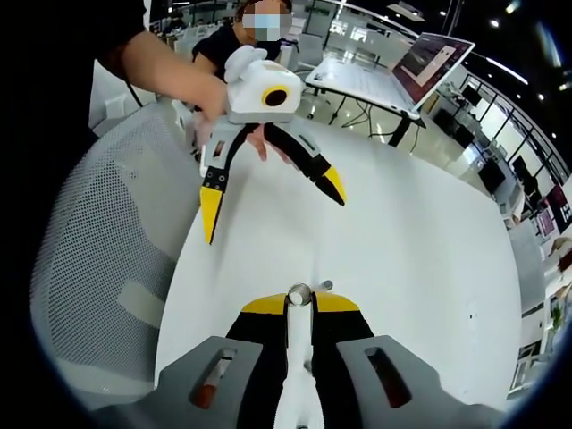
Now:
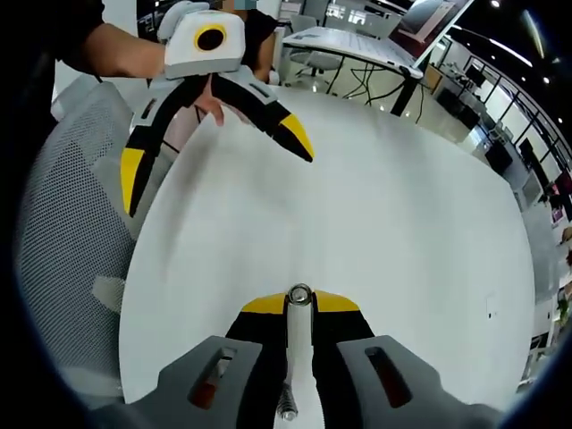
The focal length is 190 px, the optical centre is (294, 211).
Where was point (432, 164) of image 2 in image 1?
[423, 192]
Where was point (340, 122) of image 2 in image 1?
[348, 157]
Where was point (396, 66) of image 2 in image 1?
[398, 110]
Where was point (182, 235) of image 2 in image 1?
[228, 249]
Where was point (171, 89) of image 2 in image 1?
[235, 133]
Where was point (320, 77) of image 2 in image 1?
[322, 97]
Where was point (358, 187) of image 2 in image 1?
[364, 214]
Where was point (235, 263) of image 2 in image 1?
[274, 271]
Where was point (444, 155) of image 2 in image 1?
[435, 183]
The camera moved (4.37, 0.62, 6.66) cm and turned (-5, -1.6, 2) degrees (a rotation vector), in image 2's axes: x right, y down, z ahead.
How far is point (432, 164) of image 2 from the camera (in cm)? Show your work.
Same point in image 1: (423, 192)
Lens distortion: too large to triangulate
Depth by eye ≈ 32.4 cm
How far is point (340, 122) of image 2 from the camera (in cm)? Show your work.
Same point in image 1: (348, 157)
Lens distortion: too large to triangulate
Depth by eye ≈ 33.0 cm
